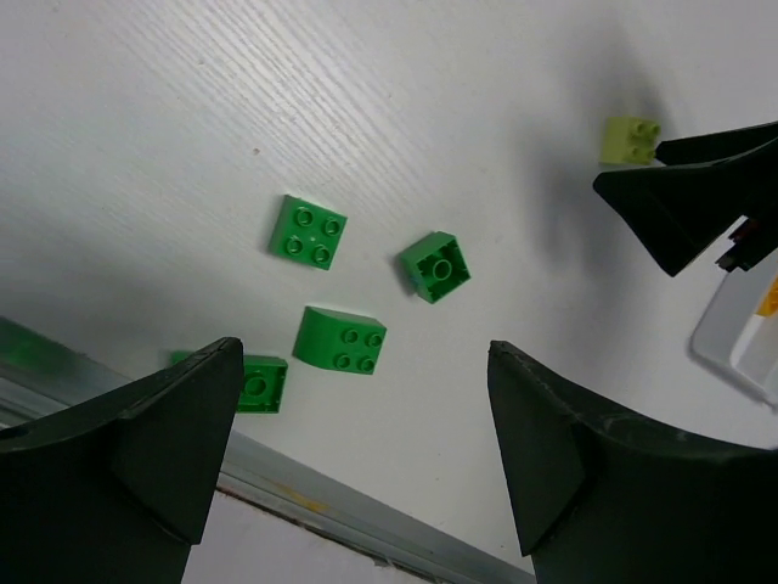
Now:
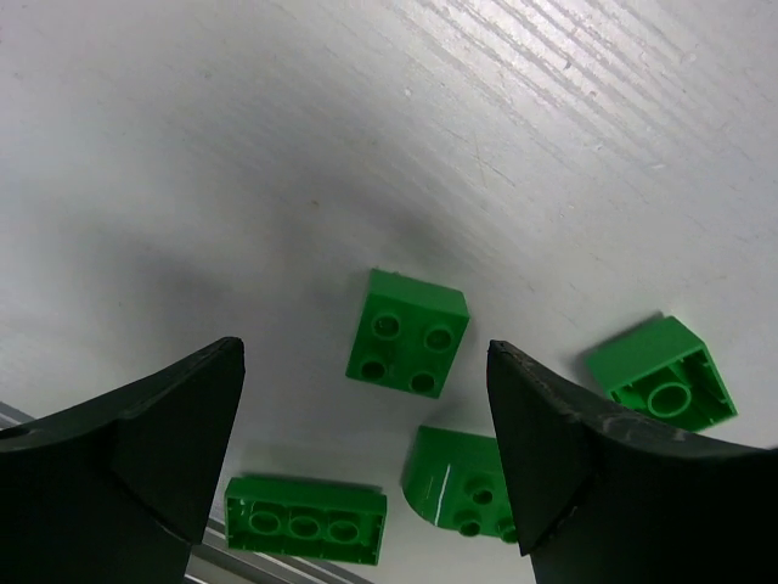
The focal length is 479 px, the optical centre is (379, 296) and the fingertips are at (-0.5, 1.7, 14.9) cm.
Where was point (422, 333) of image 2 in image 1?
[324, 223]
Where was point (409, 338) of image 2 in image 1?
[316, 226]
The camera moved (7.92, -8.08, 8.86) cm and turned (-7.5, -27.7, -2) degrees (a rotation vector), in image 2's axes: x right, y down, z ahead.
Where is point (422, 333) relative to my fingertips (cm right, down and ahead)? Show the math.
In image 1: (324, 223)
Lens distortion: small
With the camera's turn undone = (324, 223) rotated by (7.5, 27.7, 2) degrees = (571, 151)
Parallax in y = 151 − 333 = -182 px
Pixels from centre = 151 − 296 = -145 px
Depth = (focal length × move down − pixels from centre × move ahead) / parallax = (479 × (-8.08) − (-145) × 8.86) / (-182) = (-3870.32 − (-1284.7)) / (-182) = -2585.62 / (-182) = 14.2 cm
Right of the camera = (x − centre x) × depth / focal length = (422 − 379) × 14.2 / 479 = 1.3 cm
Down from the camera = (y − centre y) × depth / focal length = (333 − 296) × 14.2 / 479 = 1.1 cm
Offset = (right, down, depth) − fingertips = (1.3, 1.1, 14.2) − (-0.5, 1.7, 14.9) = (1.8, -0.6, -0.7) cm
Is that point where the fingertips would close? yes
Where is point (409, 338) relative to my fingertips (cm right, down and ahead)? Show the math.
In image 1: (316, 226)
Lens distortion: small
With the camera's turn undone = (316, 226) rotated by (7.5, 27.7, 2) degrees = (561, 155)
Parallax in y = 155 − 338 = -183 px
Pixels from centre = 155 − 296 = -141 px
Depth = (focal length × move down − pixels from centre × move ahead) / parallax = (479 × (-8.08) − (-141) × 8.86) / (-183) = (-3870.32 − (-1249.26)) / (-183) = -2621.06 / (-183) = 14.3 cm
Right of the camera = (x − centre x) × depth / focal length = (409 − 379) × 14.3 / 479 = 0.9 cm
Down from the camera = (y − centre y) × depth / focal length = (338 − 296) × 14.3 / 479 = 1.3 cm
Offset = (right, down, depth) − fingertips = (0.9, 1.3, 14.3) − (-0.5, 1.7, 14.9) = (1.4, -0.4, -0.6) cm
Is that point where the fingertips would close? yes
